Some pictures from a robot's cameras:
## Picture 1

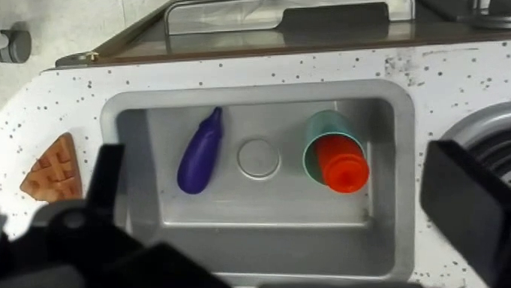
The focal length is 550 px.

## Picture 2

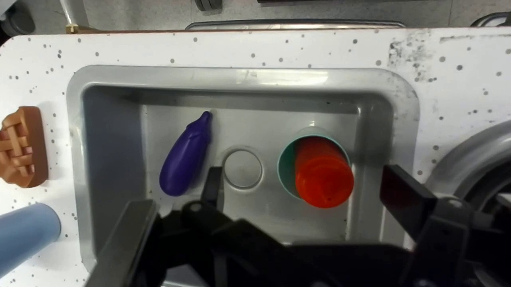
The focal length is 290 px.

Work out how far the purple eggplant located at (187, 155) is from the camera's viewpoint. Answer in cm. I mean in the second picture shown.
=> Roughly 27.8 centimeters.
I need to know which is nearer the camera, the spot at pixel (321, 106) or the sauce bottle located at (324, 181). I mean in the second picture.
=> The sauce bottle located at (324, 181) is the nearer one.
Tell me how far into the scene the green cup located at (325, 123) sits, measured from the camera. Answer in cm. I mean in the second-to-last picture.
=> Approximately 48.1 centimeters.
